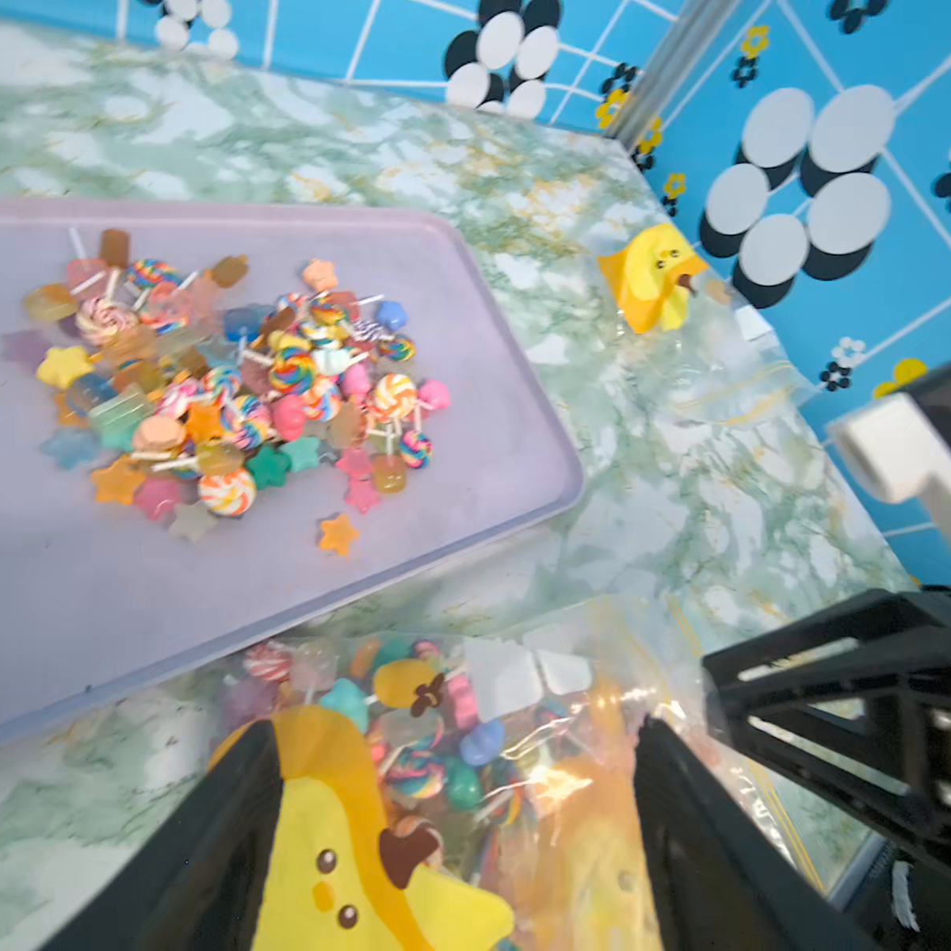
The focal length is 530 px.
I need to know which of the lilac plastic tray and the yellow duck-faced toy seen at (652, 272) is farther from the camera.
The yellow duck-faced toy.

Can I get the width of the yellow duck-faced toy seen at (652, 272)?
84 mm.

